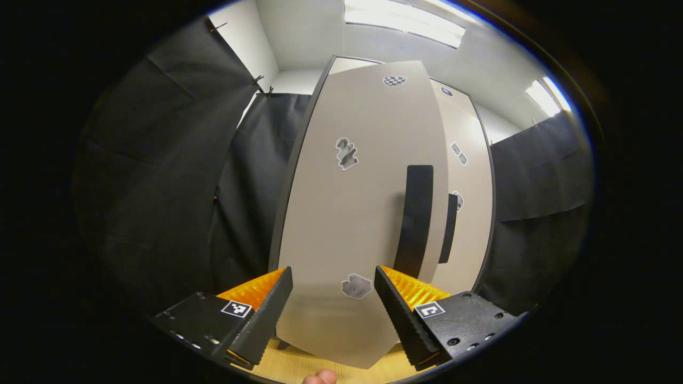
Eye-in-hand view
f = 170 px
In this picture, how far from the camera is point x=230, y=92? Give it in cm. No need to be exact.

59 cm from the camera.

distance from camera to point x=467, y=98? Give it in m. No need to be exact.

About 0.36 m.

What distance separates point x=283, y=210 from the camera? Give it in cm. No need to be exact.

Around 26 cm.

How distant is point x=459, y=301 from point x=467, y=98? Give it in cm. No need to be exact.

~64 cm

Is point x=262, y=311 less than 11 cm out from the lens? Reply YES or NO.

YES

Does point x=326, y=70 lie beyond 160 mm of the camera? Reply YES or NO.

YES

